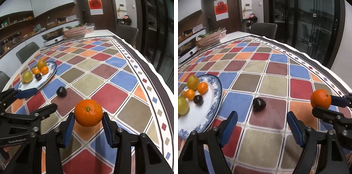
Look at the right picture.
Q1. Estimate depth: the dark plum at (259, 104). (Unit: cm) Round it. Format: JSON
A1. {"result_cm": 15}

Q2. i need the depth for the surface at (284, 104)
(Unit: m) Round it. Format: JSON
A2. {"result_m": 0.17}

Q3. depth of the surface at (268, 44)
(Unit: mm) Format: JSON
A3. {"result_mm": 423}

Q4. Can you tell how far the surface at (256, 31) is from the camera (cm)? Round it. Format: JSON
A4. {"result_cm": 64}

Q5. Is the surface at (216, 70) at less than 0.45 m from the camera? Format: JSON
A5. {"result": true}

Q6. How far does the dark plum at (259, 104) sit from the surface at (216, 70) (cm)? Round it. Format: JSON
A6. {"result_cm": 22}

